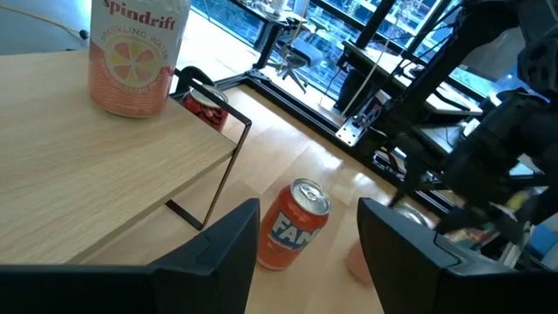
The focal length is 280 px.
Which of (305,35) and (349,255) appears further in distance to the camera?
(305,35)

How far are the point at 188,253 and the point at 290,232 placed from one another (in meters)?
0.26

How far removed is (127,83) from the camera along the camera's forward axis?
8.73 inches

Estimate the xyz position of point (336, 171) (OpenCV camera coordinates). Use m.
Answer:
(0.124, 0.025, 0.631)

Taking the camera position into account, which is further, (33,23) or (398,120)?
(33,23)

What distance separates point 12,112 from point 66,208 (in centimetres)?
9.3

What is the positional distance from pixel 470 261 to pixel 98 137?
24.7cm

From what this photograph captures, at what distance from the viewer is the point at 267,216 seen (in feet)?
1.14

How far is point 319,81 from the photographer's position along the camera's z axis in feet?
11.12

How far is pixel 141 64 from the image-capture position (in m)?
0.21

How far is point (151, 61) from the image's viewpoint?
0.710 ft

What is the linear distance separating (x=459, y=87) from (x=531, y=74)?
3.19 m

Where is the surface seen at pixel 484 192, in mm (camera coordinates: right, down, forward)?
(244, 39, 337)

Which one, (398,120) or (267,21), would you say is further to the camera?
(267,21)

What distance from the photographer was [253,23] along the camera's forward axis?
339.3 centimetres

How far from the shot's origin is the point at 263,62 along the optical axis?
2369 mm

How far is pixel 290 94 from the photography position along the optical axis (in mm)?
797
